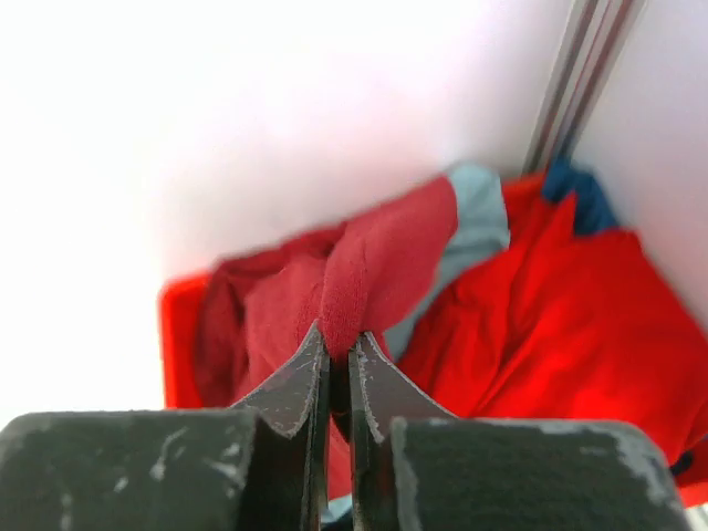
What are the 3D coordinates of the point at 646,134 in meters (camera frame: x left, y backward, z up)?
(-0.227, -0.333, 0.105)

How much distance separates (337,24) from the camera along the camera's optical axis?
0.866ft

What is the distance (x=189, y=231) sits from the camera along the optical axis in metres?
0.38

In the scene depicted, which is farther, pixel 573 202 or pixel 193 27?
pixel 573 202

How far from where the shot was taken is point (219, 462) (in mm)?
31

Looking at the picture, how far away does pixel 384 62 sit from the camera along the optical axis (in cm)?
30.1

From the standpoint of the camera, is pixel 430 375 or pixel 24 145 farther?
pixel 430 375

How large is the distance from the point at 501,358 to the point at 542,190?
0.20 meters

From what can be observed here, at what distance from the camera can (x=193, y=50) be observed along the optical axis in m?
0.25

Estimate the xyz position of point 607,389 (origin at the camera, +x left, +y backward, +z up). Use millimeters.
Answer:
(-186, -315, -89)

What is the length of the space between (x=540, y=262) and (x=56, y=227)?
0.38 metres

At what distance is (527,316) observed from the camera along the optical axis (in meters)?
0.34

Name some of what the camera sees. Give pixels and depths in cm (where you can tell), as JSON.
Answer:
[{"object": "bright red shirt", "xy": [575, 321], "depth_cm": 34.1}, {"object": "post", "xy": [575, 77], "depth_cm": 36.5}, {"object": "dark crimson t-shirt", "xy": [371, 271]}]

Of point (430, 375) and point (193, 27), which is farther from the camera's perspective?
point (430, 375)

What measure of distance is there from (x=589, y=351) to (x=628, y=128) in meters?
0.18

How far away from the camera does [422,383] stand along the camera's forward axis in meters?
0.33

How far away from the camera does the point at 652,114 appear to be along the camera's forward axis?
320 mm

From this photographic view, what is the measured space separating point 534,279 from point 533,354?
0.208ft
